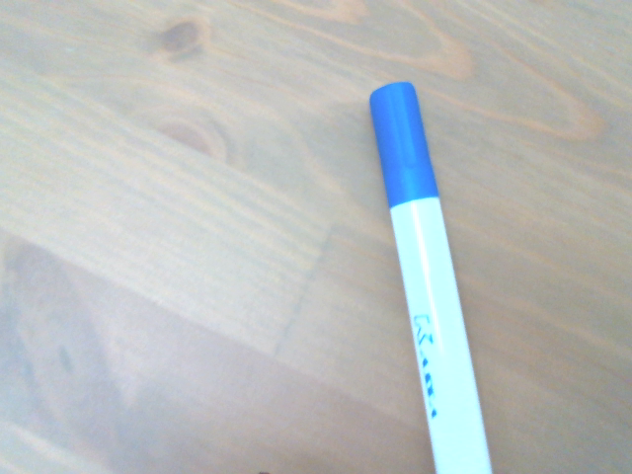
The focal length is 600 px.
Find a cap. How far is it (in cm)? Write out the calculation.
Position in the image: (403, 145)
Endpoints: (388, 84), (413, 200)
Size in the image = sqrt((413 - 388)**2 + (200 - 84)**2) = 119 px
Real size ~ 3.6 cm
Distance from the camera = focal length * real size / size in the image = 600 * 3.6 / 119 = 18.2 cm
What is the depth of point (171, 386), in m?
0.173
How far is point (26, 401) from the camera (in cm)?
17.0
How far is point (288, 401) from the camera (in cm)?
17.4
